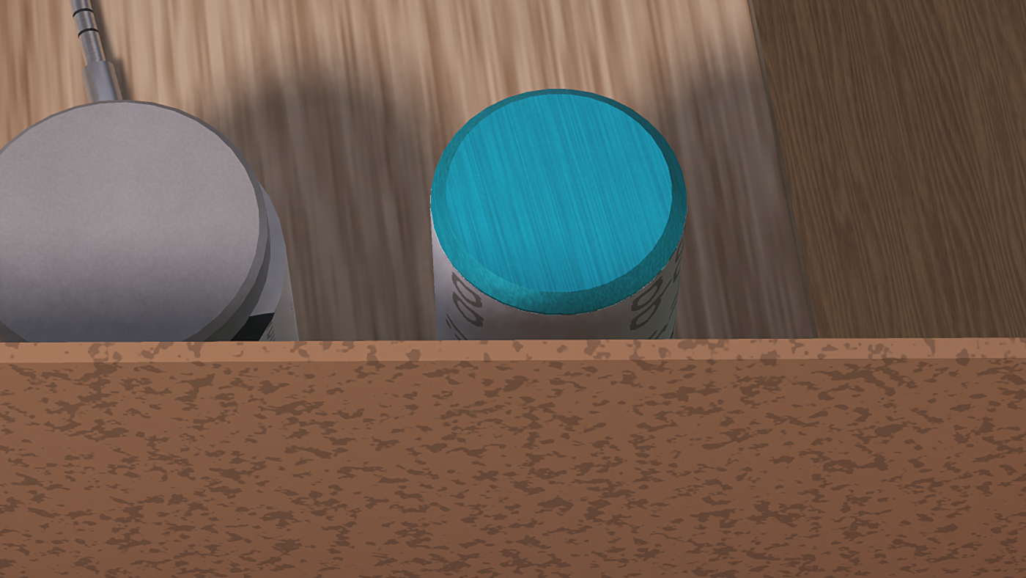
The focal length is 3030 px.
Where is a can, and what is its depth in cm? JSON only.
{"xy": [557, 223], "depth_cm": 77.1}
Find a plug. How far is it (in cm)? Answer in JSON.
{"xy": [94, 56], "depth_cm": 92.7}
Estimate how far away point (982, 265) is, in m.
1.696
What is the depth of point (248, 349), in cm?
64.6
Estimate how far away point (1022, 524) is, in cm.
72.6
